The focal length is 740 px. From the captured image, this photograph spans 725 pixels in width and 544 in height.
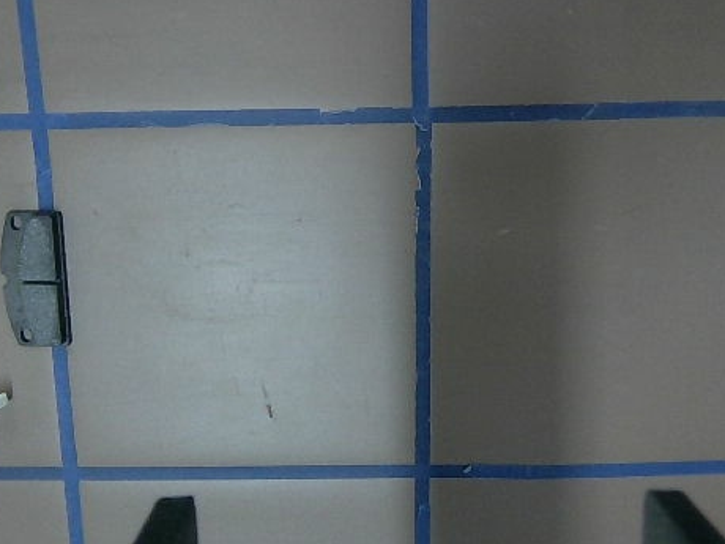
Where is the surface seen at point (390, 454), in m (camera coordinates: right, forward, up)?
(0.019, 0.502, -0.123)

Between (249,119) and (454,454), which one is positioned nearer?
(249,119)

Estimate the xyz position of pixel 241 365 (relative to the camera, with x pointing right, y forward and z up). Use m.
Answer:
(-0.079, 0.487, -0.061)

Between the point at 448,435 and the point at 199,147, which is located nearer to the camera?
the point at 199,147

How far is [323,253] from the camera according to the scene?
46.8 cm

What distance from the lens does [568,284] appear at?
1.547 ft

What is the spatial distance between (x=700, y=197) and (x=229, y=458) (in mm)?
349

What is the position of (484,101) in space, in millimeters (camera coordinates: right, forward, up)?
(74, 442, 103)

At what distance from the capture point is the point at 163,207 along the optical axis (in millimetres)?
461

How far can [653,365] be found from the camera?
48.5 centimetres

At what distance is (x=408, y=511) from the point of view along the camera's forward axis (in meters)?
0.51

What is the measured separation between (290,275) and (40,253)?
156 millimetres

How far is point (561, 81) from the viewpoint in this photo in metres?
0.44

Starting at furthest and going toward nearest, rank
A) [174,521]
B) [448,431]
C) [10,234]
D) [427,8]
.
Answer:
[448,431], [10,234], [427,8], [174,521]

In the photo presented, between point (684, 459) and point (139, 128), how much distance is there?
0.42 m

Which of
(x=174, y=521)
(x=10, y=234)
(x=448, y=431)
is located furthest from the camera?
(x=448, y=431)

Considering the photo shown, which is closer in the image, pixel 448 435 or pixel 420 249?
pixel 420 249

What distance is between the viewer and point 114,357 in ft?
1.60

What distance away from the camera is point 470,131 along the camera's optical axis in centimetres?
44.6

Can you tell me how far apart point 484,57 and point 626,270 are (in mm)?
162

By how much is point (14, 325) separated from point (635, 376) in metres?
0.40

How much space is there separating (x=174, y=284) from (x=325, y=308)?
98 mm

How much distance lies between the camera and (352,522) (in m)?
0.52
